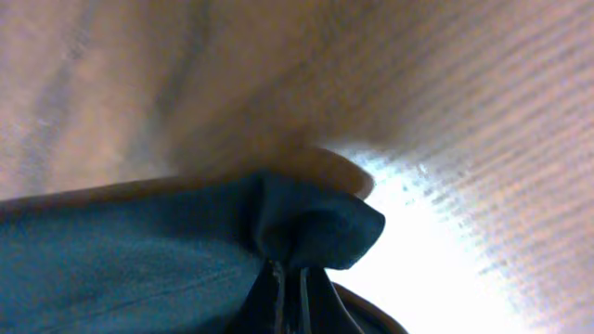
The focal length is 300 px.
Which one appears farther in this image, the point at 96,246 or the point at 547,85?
the point at 96,246

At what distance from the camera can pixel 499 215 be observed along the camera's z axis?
0.085 m

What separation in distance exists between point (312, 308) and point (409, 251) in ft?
0.141

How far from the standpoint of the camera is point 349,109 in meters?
0.075

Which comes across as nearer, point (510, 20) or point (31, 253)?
point (510, 20)

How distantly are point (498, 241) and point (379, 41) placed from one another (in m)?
0.069

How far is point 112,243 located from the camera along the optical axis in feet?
0.312

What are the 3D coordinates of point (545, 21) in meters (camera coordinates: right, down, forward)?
(0.055, -0.031, 0.065)

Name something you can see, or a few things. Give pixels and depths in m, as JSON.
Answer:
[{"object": "leg cuff", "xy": [316, 227], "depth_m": 0.088}]

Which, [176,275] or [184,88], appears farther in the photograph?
[176,275]

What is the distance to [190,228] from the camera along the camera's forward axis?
0.092 metres

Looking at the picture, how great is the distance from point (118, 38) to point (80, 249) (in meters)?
0.069

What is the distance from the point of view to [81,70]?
0.246 feet

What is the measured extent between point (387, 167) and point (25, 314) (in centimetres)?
13.9

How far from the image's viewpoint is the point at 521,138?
0.249ft

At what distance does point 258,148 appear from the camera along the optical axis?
0.266 ft

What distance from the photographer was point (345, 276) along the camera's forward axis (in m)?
0.098

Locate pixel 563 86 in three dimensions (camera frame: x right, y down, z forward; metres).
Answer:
(0.063, -0.019, 0.070)
